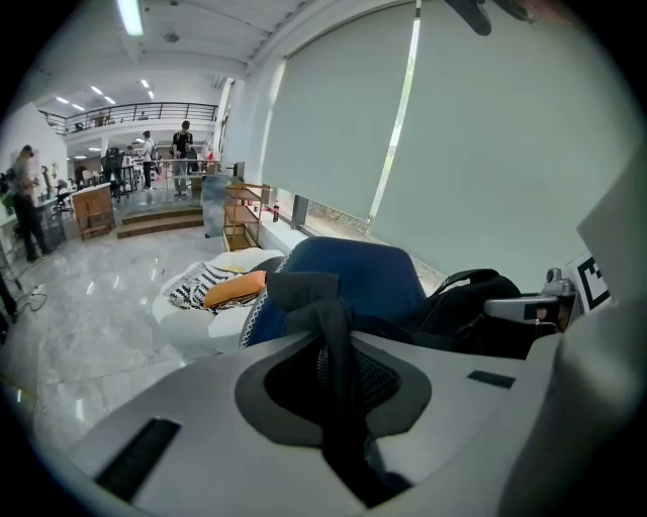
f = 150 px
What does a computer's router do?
Forwards data between networks
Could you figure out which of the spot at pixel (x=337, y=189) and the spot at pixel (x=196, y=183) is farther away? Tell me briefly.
Farther: the spot at pixel (x=196, y=183)
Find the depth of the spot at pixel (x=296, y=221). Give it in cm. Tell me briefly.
I'd estimate 147.9 cm.
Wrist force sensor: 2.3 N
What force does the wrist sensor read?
The wrist sensor reads 2.3 N.
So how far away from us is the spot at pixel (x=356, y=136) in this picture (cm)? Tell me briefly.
Roughly 78.0 cm from the viewpoint.
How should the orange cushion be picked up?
Pinch an edge gently and lift
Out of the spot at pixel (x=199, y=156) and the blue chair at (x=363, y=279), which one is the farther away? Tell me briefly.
The spot at pixel (x=199, y=156) is further away.
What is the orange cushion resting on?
A white padded seat
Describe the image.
A fisheye view of a bright indoor space with a shiny floor, large window blinds, a blue chair, a white seat with cushions, and people standing in the background.
